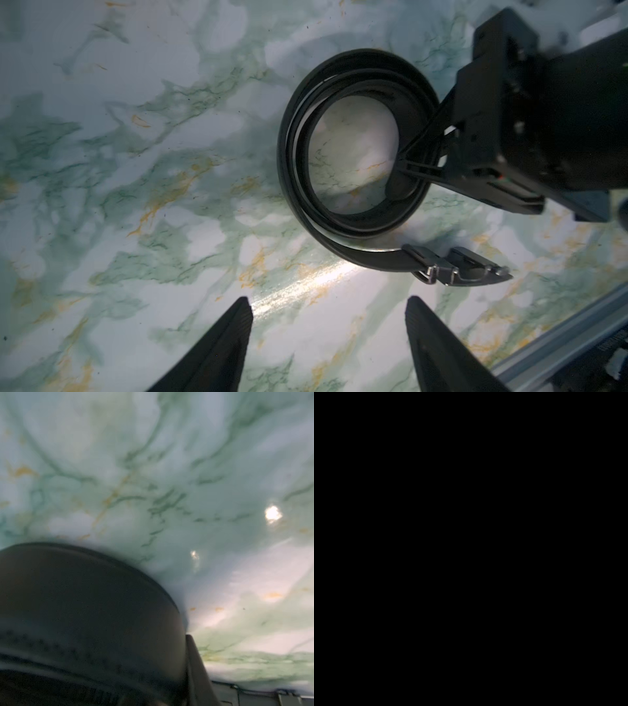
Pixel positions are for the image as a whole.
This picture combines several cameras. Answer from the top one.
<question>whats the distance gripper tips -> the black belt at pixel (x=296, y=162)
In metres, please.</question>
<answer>0.096 m</answer>
